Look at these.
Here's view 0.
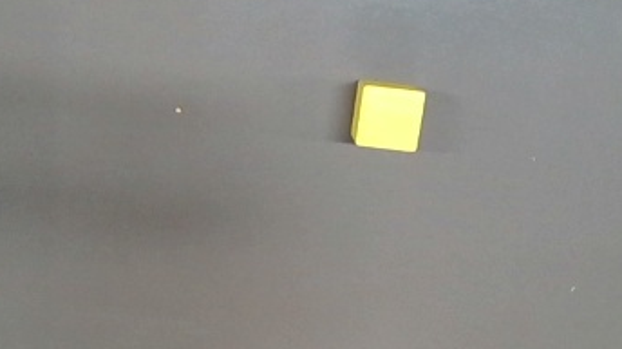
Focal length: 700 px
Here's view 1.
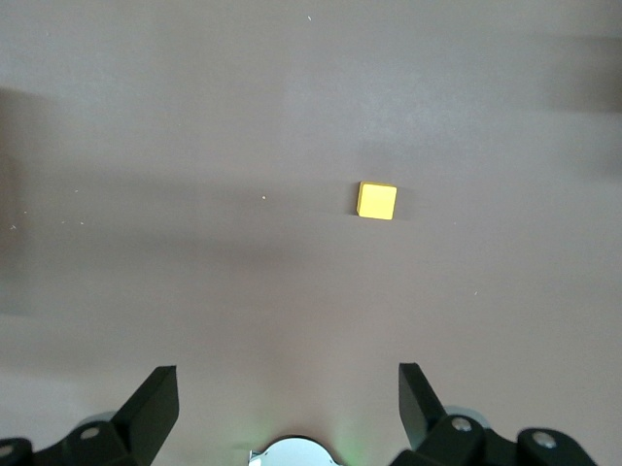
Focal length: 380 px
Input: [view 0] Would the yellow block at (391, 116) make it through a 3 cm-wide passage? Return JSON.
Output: {"answer": false}
